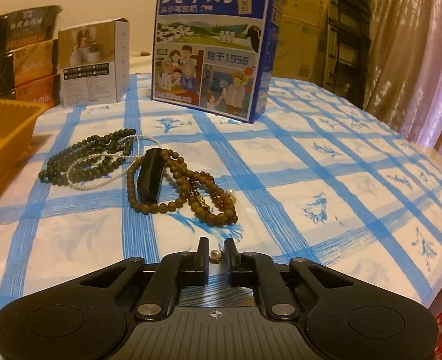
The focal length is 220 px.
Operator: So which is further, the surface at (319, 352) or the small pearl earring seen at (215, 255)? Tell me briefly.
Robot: The small pearl earring seen at (215, 255).
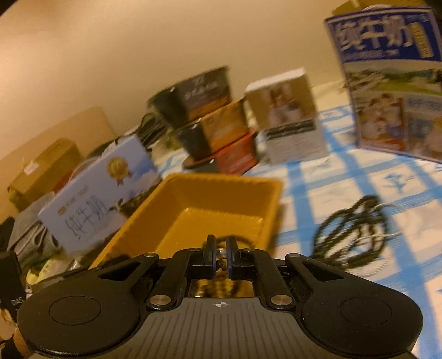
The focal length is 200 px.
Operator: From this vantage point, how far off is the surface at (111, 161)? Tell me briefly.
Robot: Roughly 374 mm.
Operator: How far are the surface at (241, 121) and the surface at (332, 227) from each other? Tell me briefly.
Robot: Approximately 312 mm.
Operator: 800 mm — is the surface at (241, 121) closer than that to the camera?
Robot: yes
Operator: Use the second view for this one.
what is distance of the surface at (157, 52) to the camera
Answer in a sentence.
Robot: I'd say 1037 mm.
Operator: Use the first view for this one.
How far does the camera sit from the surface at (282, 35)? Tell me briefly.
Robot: Roughly 732 mm from the viewpoint.
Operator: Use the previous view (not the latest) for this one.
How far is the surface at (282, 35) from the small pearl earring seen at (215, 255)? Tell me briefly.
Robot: Straight line: 875 mm.
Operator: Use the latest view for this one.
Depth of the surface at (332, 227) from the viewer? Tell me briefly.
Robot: Estimated at 251 mm.
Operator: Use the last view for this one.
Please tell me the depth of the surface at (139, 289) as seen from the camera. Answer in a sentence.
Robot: It's about 65 mm away.
